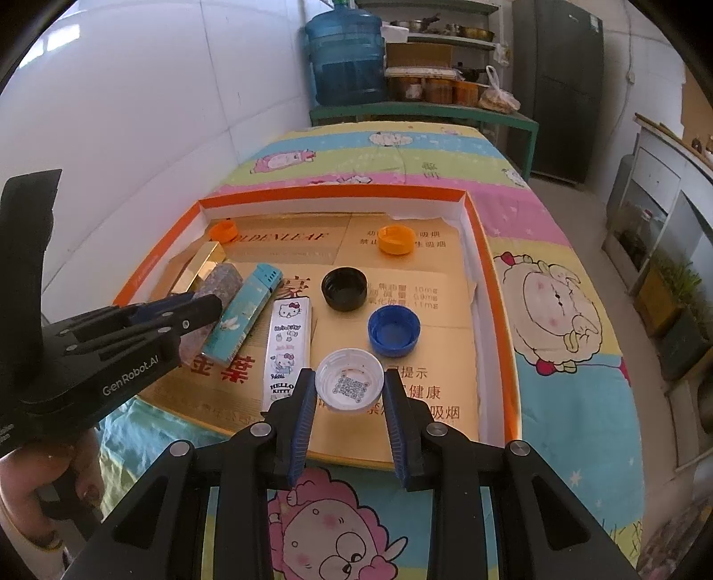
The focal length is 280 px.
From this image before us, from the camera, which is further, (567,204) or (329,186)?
(567,204)

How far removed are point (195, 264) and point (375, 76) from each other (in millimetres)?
935

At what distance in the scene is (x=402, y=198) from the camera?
0.803ft

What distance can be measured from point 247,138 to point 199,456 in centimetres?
60.4

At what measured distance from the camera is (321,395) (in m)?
0.115

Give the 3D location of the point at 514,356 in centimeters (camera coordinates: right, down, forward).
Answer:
(8.0, 2.6, 11.8)

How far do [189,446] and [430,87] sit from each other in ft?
3.550

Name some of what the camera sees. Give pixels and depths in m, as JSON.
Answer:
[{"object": "blue cap", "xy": [393, 330], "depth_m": 0.168}, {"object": "cartoon-print cloth", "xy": [566, 312], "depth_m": 0.168}, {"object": "white cap", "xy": [350, 386], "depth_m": 0.119}, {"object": "white cartoon-cat lighter", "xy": [288, 344], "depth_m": 0.157}, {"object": "black cap", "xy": [344, 289], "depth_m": 0.186}]

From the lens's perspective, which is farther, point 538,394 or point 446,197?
point 446,197

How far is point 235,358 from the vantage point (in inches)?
6.65

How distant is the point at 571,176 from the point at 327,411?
229.2 centimetres

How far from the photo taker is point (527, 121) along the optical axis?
25.27 inches

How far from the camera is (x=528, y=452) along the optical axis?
6.1cm

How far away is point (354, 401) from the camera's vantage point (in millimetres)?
114

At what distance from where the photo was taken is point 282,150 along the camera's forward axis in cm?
47.7

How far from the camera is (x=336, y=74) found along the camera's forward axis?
71.0cm

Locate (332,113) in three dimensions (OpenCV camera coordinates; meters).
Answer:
(-0.071, -0.661, 0.787)

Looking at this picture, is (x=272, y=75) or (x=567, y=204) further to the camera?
(x=567, y=204)
